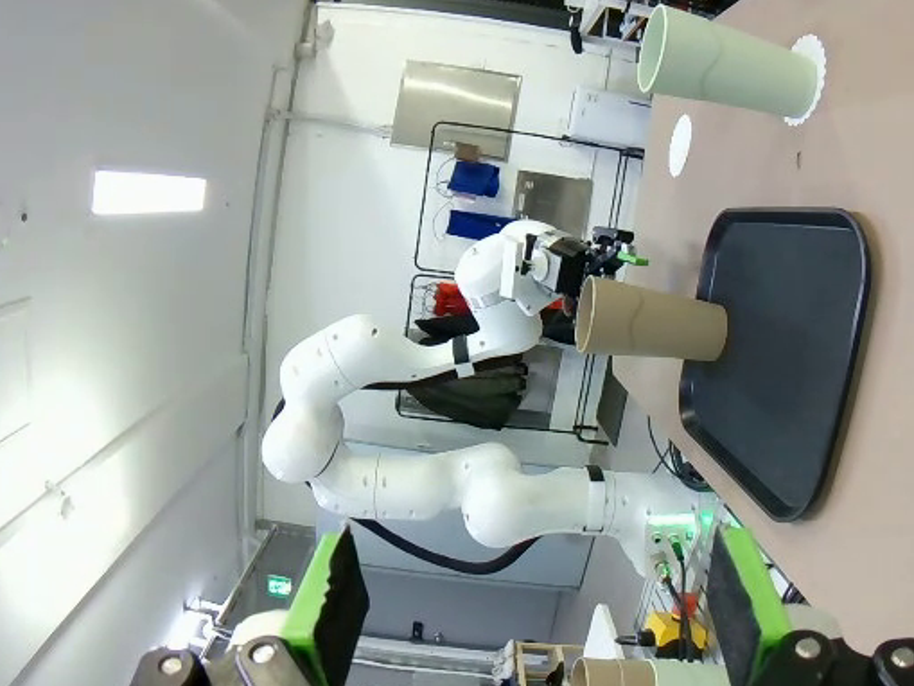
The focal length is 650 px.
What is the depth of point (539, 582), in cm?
451.2
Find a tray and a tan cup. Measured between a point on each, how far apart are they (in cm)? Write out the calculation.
Tray: at (789, 272), depth ≈ 56.7 cm
Tan cup: at (625, 320), depth ≈ 66.9 cm
Difference in the image plane ≈ 14.7 cm
Depth difference = 66.9 − 56.7 = 10.2 cm
Distance = √(difference in the image plane² + depth difference²) = √(14.7² + 10.2²) = 17.9 cm
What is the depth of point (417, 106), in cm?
410.7
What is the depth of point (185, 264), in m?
3.244
